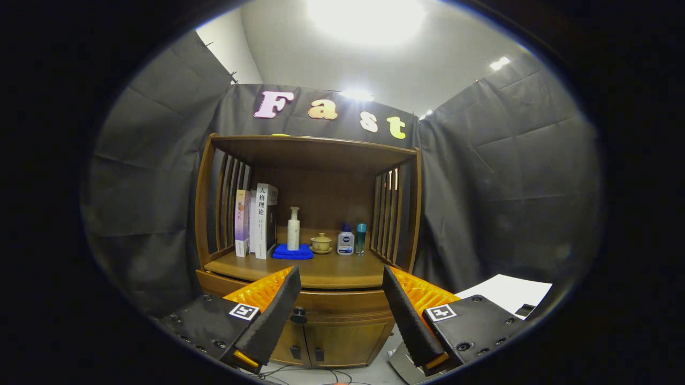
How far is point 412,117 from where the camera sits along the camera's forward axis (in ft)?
4.676

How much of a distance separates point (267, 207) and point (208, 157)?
259 millimetres

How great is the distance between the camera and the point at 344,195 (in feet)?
2.448

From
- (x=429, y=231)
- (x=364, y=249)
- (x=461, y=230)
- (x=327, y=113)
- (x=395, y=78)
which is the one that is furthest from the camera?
(x=395, y=78)

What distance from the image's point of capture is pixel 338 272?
45.7 centimetres

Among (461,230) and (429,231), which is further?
(429,231)

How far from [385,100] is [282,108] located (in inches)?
43.71

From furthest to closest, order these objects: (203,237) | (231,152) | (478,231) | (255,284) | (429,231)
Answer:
(429,231), (478,231), (231,152), (203,237), (255,284)

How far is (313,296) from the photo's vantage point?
1.073ft

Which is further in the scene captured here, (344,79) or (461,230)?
(344,79)

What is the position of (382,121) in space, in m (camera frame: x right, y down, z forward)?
(0.295, -0.751, 1.309)

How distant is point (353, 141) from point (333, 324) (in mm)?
505

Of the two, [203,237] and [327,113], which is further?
[327,113]

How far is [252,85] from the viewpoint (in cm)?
101.9

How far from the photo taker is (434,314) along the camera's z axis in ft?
0.194

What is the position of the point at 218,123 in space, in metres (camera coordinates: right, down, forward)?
(-0.887, -0.601, 0.854)

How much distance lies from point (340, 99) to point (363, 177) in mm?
988

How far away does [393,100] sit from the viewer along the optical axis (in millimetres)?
1581

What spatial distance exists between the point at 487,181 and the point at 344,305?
102.5cm

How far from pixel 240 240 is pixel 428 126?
169.8 cm

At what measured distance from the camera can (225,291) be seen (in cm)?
30.1

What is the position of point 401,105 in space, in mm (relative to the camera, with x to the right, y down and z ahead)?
(593, -1176, 1577)

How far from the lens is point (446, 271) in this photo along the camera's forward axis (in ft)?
2.899
